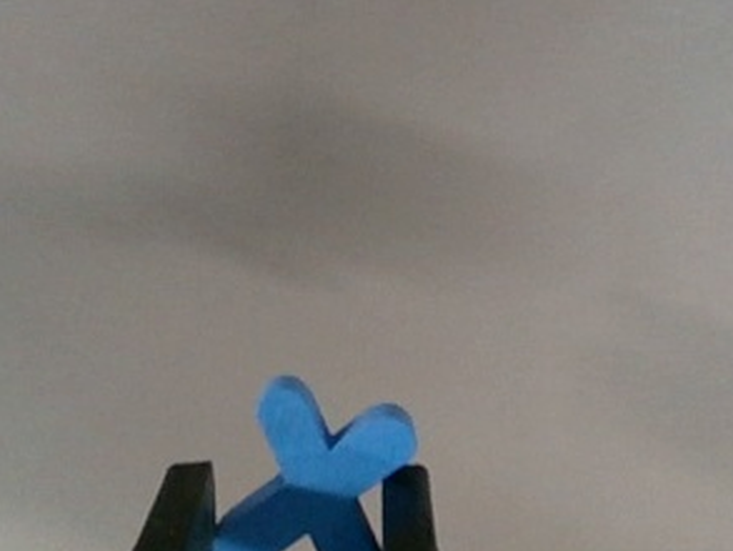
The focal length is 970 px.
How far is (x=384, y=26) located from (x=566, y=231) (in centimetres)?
6.9

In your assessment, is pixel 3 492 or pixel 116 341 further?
pixel 3 492

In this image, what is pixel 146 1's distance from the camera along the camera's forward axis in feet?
0.806

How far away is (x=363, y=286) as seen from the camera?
10.46 inches

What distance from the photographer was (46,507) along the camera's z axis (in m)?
0.323

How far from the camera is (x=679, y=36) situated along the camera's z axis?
0.723 feet

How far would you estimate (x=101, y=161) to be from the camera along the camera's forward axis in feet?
0.879

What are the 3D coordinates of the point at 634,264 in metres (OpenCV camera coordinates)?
(0.068, -0.003, 0.247)

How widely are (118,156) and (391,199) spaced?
7.7 cm

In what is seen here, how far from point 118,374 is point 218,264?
0.170 feet

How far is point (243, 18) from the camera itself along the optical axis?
242 millimetres

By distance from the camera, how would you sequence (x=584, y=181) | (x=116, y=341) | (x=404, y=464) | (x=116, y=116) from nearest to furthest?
(x=404, y=464)
(x=584, y=181)
(x=116, y=116)
(x=116, y=341)

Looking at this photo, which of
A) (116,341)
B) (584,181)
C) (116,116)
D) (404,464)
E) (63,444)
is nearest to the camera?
(404,464)

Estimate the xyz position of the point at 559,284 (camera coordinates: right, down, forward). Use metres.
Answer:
(0.050, 0.002, 0.253)

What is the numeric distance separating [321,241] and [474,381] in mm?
57

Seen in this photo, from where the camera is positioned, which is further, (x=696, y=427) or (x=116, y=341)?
(x=116, y=341)

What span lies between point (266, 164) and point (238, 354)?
59 millimetres

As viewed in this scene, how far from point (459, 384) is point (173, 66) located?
11.6 cm

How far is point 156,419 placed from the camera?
0.299 metres

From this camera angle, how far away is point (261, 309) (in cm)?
27.6

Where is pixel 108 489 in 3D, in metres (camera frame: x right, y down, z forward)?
(-0.081, 0.066, 0.314)

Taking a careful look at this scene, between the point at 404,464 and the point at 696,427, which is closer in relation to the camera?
the point at 404,464

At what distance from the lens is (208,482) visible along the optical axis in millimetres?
155
